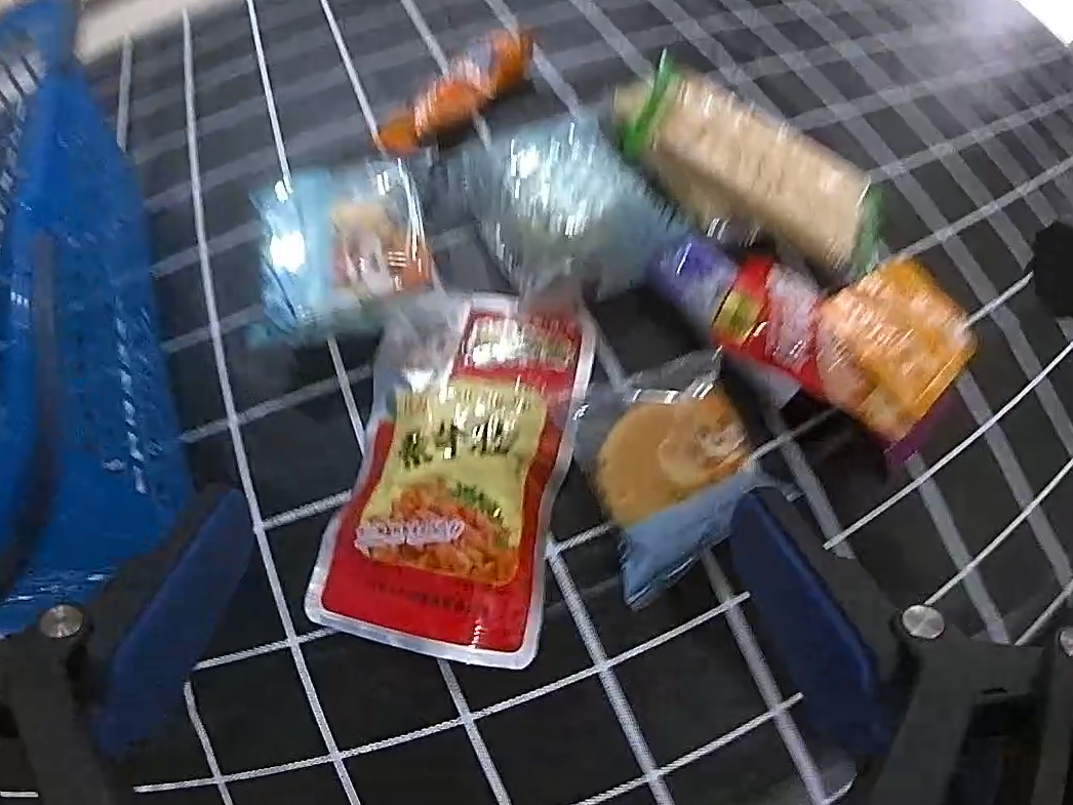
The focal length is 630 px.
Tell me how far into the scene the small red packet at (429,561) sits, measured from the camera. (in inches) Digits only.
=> 6.7
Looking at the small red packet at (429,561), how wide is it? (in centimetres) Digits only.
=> 5.8
